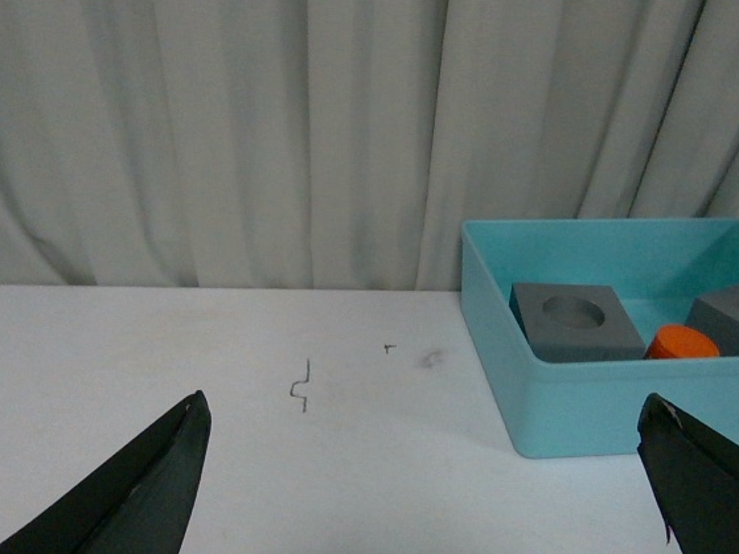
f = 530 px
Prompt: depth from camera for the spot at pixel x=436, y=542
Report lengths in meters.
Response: Maybe 0.346 meters.

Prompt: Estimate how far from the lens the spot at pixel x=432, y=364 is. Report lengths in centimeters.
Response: Somewhere near 50.5 centimeters.

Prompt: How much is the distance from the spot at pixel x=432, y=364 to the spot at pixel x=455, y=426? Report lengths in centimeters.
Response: That's roughly 8.0 centimeters.

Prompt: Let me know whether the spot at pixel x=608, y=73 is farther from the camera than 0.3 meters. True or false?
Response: True

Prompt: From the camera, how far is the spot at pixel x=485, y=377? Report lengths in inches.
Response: I'd say 19.3 inches.

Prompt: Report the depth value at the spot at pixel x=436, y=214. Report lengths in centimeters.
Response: It's roughly 55.0 centimeters from the lens.

